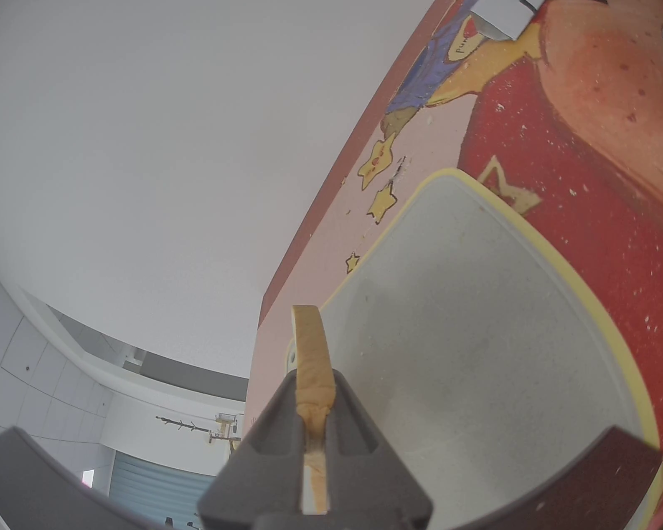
**What depth does the camera see the slice at pixel column 310, row 357 at (millimeters)? Format: JSON**
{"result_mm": 78}

**Tell me if the point at column 412, row 213 is beyond 60 millimeters from the camera. Format: JSON**
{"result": true}

**The point at column 251, row 90 — depth (millimeters)? Format: JSON**
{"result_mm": 268}

**farther from camera: the point at column 271, row 147 or the point at column 358, row 435? Format: JSON**
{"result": "point at column 271, row 147"}

**How far into the scene is the point at column 129, row 248, counting from the camera (millimeters)? Format: JSON**
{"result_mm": 463}

**From where this photo was taken, how far away is the point at column 320, row 198 (millimeters)? Format: JSON**
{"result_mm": 374}

**Please report the distance between the lens and the point at column 139, row 132. I need it in millimeters. Format: JSON**
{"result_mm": 275}

